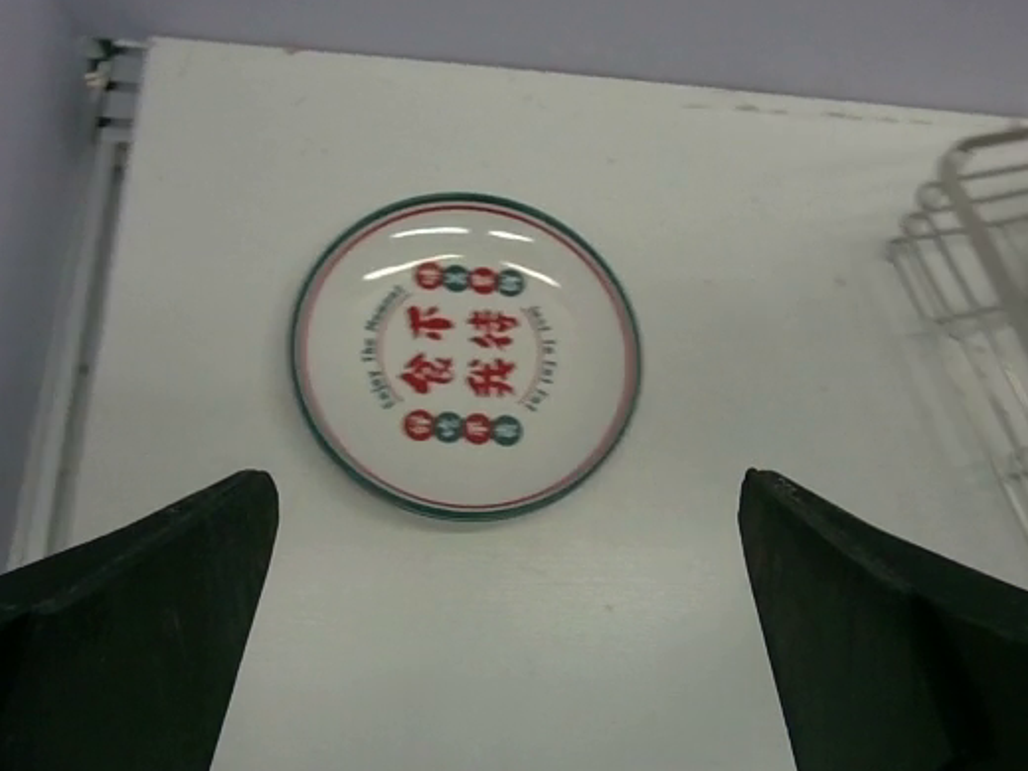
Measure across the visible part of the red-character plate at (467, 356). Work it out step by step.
Real size ≈ 19.5 cm
Edge pixels: (293, 356), (639, 356)
Size in the image = 639 − 293 = 346 px
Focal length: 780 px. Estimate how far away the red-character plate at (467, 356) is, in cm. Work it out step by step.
Distance from the camera = focal length × real size ÷ size in the image = 780 × 19.5 ÷ 346 = 44.0 cm
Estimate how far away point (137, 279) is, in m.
0.444
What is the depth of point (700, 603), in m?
0.433
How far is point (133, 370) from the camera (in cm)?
42.6
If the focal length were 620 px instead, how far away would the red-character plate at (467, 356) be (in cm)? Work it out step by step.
Distance from the camera = focal length × real size ÷ size in the image = 620 × 19.5 ÷ 346 = 34.9 cm
